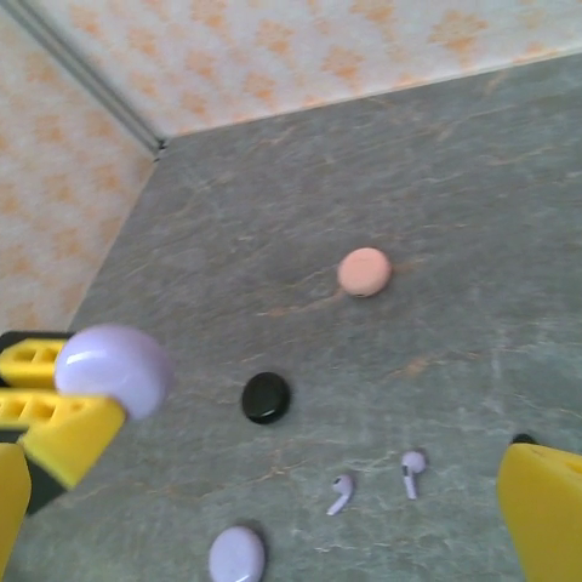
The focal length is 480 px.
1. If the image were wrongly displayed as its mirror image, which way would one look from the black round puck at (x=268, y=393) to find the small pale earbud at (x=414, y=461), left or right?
left
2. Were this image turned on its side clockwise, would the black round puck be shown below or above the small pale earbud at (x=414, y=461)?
above
